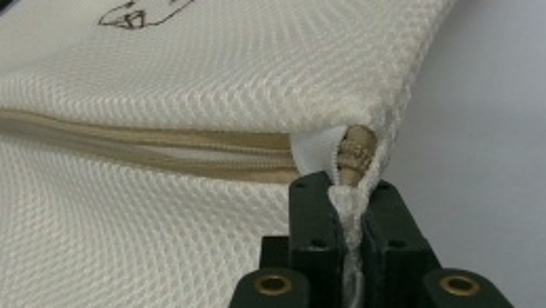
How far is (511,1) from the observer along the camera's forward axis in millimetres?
188

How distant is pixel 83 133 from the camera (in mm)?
183

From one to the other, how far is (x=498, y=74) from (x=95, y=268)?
0.162 metres

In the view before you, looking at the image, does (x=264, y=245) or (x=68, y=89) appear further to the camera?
(x=68, y=89)

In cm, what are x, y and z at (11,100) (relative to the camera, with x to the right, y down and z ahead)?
(-11.3, -2.3, 20.6)

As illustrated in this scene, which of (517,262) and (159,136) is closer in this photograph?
(517,262)

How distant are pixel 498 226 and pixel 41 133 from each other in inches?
7.21

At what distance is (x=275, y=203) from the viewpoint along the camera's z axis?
128mm

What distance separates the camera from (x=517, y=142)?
14.8 centimetres

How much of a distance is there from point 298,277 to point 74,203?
5.32 inches

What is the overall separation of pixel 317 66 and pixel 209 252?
0.063m

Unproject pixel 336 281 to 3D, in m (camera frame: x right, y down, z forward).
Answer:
(0.011, 0.022, 0.077)

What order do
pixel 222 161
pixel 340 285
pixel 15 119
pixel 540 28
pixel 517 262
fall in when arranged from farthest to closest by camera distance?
pixel 15 119 > pixel 540 28 > pixel 222 161 > pixel 517 262 > pixel 340 285

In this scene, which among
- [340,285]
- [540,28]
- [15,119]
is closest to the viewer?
[340,285]

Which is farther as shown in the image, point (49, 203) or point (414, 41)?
point (49, 203)

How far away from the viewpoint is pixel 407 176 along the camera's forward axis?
153mm

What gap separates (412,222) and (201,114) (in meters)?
0.078

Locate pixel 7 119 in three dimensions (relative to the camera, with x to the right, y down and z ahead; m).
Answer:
(-0.119, -0.015, 0.212)

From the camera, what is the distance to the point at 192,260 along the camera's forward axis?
0.139 metres

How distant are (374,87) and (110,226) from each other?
0.357 ft

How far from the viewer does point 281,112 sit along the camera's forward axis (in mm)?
122

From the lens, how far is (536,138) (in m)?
0.146

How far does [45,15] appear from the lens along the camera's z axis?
0.297 meters
